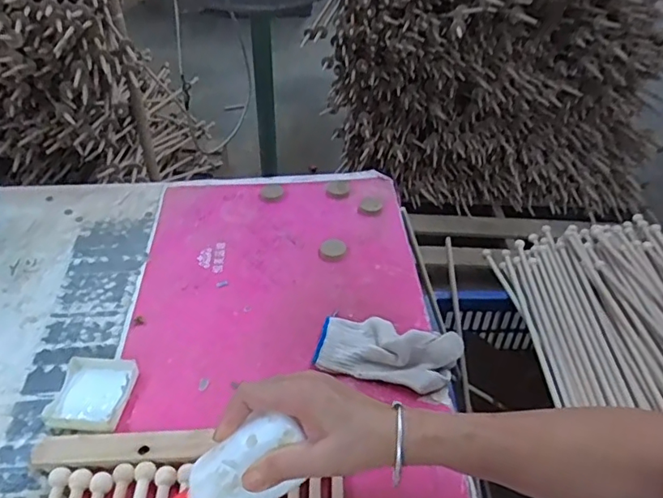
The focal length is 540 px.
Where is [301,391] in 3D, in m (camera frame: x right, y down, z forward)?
(-0.023, 0.109, 0.412)

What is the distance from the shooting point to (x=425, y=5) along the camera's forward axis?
4.465 feet

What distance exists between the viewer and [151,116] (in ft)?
5.547

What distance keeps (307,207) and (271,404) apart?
0.435 metres

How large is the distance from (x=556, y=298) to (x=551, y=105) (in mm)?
758

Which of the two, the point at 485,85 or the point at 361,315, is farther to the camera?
the point at 485,85

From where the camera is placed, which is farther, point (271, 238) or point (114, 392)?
point (271, 238)

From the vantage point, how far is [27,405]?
55.1 cm

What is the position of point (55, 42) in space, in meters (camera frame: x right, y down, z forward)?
(-0.543, -0.406, 1.061)

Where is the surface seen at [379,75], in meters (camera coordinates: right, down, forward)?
(0.131, -0.470, 1.467)

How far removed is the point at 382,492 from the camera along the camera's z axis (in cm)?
48.2

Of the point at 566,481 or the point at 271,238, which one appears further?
the point at 271,238

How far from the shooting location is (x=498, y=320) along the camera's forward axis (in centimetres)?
104.3

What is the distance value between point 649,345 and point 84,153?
1.194 meters

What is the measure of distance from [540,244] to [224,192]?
620 millimetres

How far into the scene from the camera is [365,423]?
40.2cm

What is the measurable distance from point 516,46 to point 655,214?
786mm

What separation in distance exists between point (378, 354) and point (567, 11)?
3.902 feet

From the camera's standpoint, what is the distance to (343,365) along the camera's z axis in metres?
0.577

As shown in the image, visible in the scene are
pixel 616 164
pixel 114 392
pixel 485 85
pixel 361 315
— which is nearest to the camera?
pixel 114 392

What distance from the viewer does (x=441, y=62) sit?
4.757ft

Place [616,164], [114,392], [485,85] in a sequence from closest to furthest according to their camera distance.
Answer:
[114,392] < [485,85] < [616,164]

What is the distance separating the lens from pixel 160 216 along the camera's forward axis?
77.8 centimetres
